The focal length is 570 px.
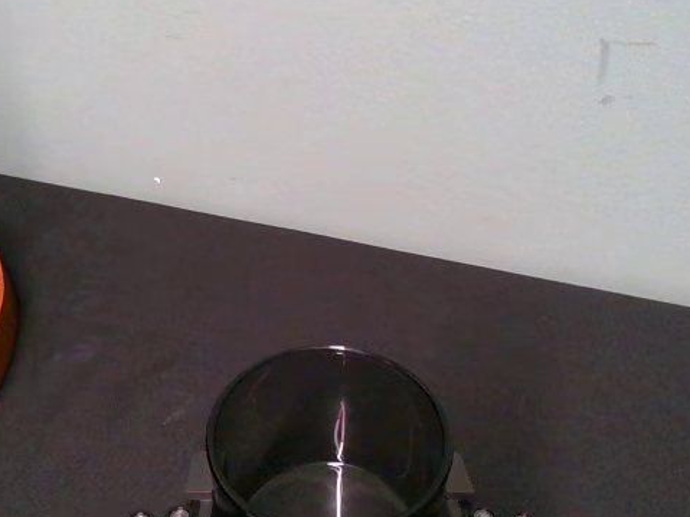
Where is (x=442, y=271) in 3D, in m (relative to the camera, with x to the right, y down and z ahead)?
(0.056, 0.008, 0.336)

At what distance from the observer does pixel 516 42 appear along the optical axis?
0.278m

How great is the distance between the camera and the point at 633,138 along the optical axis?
11.12 inches

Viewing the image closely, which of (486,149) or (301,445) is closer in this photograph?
(301,445)

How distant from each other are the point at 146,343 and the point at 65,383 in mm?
42

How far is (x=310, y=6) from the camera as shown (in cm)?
30.0

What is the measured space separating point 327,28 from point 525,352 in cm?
19.3

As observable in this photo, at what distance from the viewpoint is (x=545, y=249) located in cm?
32.6

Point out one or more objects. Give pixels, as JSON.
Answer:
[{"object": "glass", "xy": [324, 408]}]

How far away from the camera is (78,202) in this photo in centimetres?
41.2

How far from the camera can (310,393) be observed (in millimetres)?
187

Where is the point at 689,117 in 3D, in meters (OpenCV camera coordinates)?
(0.155, -0.063, 0.270)

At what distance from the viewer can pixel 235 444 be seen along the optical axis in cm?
17.5

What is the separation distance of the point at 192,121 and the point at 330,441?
0.243 m

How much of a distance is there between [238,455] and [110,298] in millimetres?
169

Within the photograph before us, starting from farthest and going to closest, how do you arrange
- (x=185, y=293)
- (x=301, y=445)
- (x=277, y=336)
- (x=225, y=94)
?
(x=225, y=94), (x=185, y=293), (x=277, y=336), (x=301, y=445)

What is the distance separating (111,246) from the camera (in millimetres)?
357

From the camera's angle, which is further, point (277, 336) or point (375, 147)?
point (375, 147)
